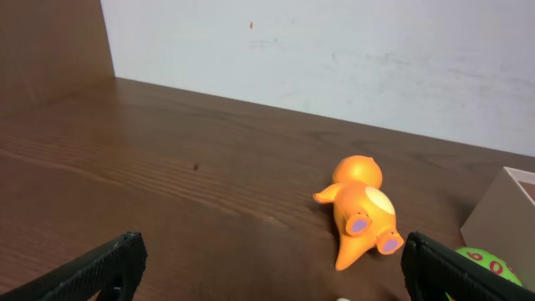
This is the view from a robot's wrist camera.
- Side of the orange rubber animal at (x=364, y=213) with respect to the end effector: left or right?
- Right, no doubt.
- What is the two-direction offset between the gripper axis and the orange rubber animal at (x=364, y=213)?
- Aligning the claw with the orange rubber animal at (x=364, y=213) in the gripper's own frame takes 3.7 in to the right and 4.0 in down.
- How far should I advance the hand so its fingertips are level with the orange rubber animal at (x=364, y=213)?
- The orange rubber animal at (x=364, y=213) is 5.6 in ahead.
